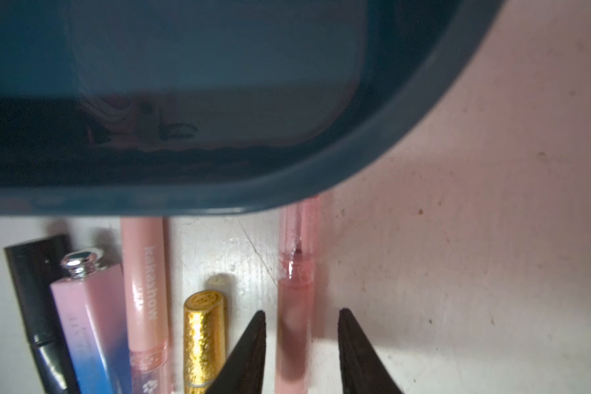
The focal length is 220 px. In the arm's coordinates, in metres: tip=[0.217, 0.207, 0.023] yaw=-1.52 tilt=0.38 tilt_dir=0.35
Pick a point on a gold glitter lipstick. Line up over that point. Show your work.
Gold glitter lipstick: pixel (204, 305)
Where the gripper would land: (312, 308)
Offset right in the picture ≈ -0.051 m
Offset up in the picture ≈ 0.001 m
Picture right, in the arm's axes = (cos(yaw), sin(yaw)) = (cos(-1.52), sin(-1.52)) = (0.051, -0.999)
Picture up, in the arm's axes = (-sin(yaw), cos(yaw)) = (0.999, 0.051)
Move = offset right * picture right + offset up * picture up = -0.051 * (0.051, -0.999) + 0.001 * (0.999, 0.051) = (-0.002, 0.051) m
Goal = tip + move = (0.217, 0.207) + (-0.002, 0.051) = (0.215, 0.258) m
Distance to move = sqrt((-0.002)^2 + 0.051^2) = 0.051 m
Lined up to begin with (within 0.02 m)? 0.051 >= 0.02, so no
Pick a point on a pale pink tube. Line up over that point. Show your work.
Pale pink tube: pixel (141, 230)
Where the gripper would land: (312, 308)
Offset right in the picture ≈ -0.080 m
Offset up in the picture ≈ 0.034 m
Picture right, in the arm's axes = (cos(yaw), sin(yaw)) = (cos(-1.52), sin(-1.52)) = (0.051, -0.999)
Picture up, in the arm's axes = (-sin(yaw), cos(yaw)) = (0.999, 0.051)
Move = offset right * picture right + offset up * picture up = -0.080 * (0.051, -0.999) + 0.034 * (0.999, 0.051) = (0.030, 0.082) m
Goal = tip + move = (0.217, 0.207) + (0.030, 0.082) = (0.247, 0.289) m
Distance to move = sqrt(0.030^2 + 0.082^2) = 0.087 m
Lined up to begin with (within 0.02 m)? 0.087 >= 0.02, so no
